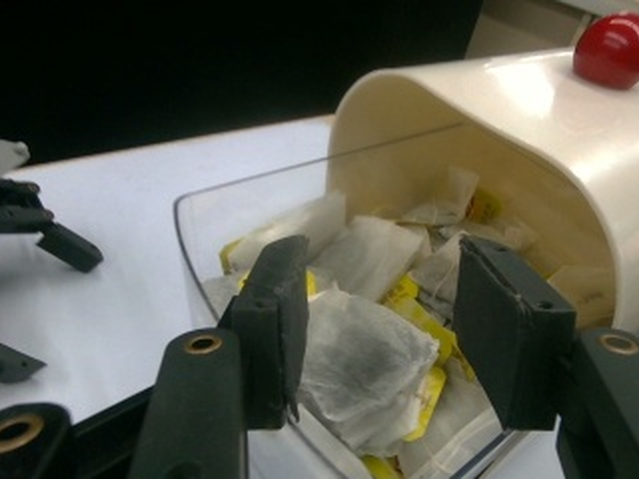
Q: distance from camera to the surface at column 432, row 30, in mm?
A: Approx. 1301 mm.
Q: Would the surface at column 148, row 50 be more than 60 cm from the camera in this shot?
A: Yes.
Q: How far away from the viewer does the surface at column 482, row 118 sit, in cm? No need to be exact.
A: Approx. 12 cm.
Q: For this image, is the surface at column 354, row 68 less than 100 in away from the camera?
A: Yes.
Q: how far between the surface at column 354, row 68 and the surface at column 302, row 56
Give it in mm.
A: Approx. 190 mm.
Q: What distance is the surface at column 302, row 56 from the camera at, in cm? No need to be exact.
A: Approx. 109 cm.
